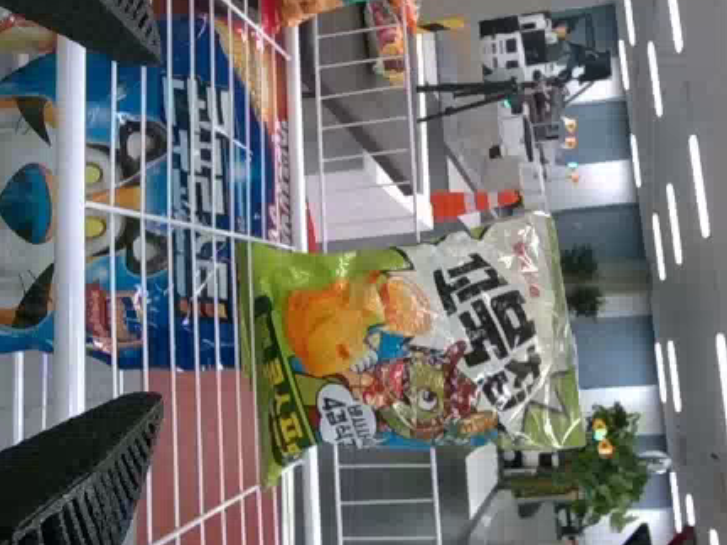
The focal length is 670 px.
Prompt: How far into the scene is the green bag at (417, 348), counting from the camera?
Response: 17.2 in

Prompt: How far into the scene is the surface at (61, 151), counting from the camera?
Response: 12.0 in

Prompt: How far into the scene is the surface at (274, 27), counting from the camera?
Response: 20.2 in

Prompt: How far into the scene is the surface at (179, 270), counting from the camera?
Response: 19.5 in

Prompt: How far into the scene is the surface at (265, 196), counting from the camera?
Response: 20.5 in

Prompt: How far into the scene is the surface at (262, 292), counting from the camera?
Response: 18.1 in

Prompt: For this image, determine the depth of the surface at (218, 140).
Response: 20.1 in

